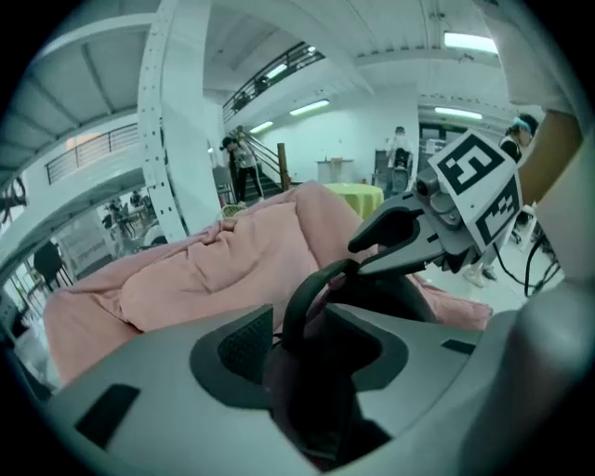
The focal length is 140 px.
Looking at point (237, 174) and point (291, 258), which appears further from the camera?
point (237, 174)

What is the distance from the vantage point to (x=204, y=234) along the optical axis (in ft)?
0.737

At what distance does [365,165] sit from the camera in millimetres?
3133

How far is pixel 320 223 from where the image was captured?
355 millimetres

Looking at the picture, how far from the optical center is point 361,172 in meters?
3.290

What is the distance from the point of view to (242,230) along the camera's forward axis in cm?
24.1

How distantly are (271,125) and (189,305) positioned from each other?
5.893 m

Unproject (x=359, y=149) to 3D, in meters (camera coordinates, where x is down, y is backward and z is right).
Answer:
(-2.207, -3.059, 1.510)

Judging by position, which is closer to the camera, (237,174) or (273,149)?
(237,174)

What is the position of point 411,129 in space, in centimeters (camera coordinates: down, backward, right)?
(-232.4, -211.2, 243.1)

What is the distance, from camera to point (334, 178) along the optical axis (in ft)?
12.077

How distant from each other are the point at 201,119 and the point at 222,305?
3786 mm

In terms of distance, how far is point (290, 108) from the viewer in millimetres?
3259

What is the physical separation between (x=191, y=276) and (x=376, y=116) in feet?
13.546

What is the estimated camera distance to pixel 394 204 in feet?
0.530

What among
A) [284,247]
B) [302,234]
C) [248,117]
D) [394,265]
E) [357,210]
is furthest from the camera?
[248,117]

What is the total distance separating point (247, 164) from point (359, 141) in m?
2.729
